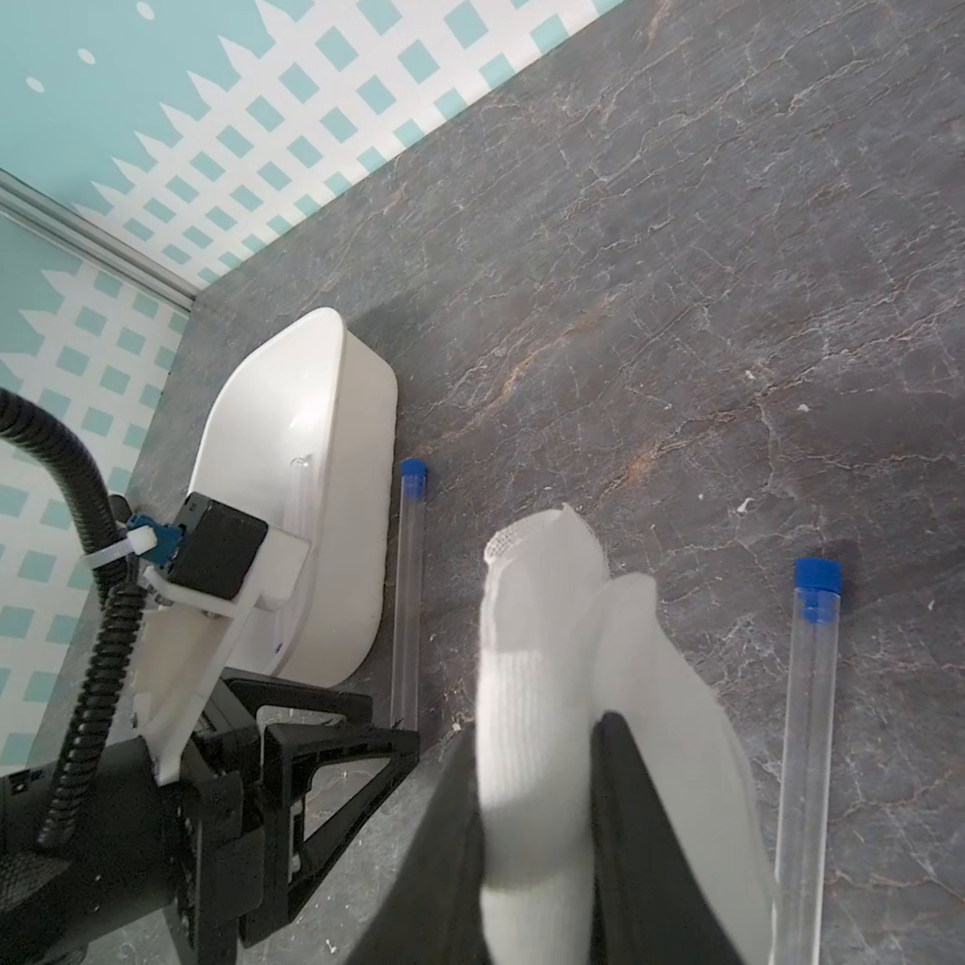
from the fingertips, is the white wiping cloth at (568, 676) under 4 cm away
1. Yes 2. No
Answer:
1
